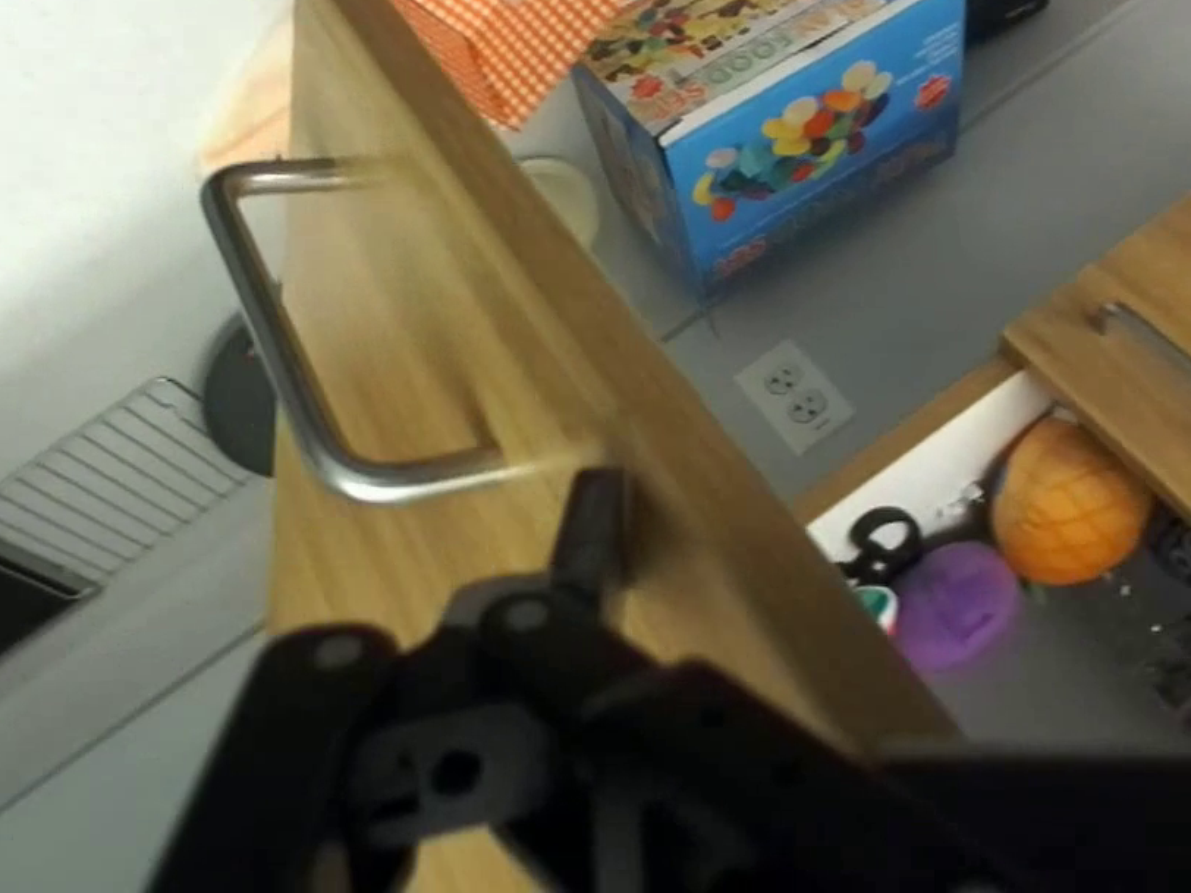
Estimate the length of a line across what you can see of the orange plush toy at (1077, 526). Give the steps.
True size ≈ 8.2 cm
Opposite edges: (1007, 459), (1116, 563)
Size in the image = √((1116 − 1007)² + (563 − 459)²) = 151 px
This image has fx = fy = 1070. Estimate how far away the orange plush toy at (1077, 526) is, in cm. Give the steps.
Distance = focal length × true size ÷ size in the image = 1070 × 8.2 ÷ 151 = 58.1 cm
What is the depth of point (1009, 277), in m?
1.01
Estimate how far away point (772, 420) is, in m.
1.00
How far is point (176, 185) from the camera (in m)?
0.81
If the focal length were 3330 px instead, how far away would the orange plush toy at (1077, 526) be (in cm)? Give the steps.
Distance = focal length × true size ÷ size in the image = 3330 × 8.2 ÷ 151 = 180.8 cm
